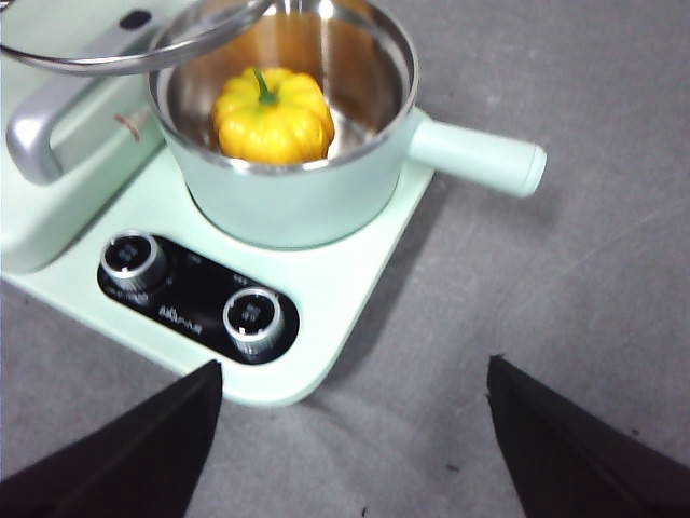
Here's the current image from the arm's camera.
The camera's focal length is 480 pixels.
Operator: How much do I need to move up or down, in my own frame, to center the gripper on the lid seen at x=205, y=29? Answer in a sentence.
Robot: The up/down offset of the lid seen at x=205, y=29 from the tool axis, in the gripper frame, is 9.4 cm up.
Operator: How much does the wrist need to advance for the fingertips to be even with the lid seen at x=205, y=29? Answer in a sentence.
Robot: Ignoring sideways offset, the lid seen at x=205, y=29 is ahead of the fingertips along the tool axis by 23.5 cm.
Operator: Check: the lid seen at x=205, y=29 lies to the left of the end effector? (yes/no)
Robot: Yes.
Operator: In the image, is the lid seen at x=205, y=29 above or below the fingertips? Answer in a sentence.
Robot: In the image, the lid seen at x=205, y=29 is above the fingertips.
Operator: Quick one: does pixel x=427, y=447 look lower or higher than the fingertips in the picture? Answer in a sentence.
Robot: Pixel x=427, y=447 is lower in the picture.
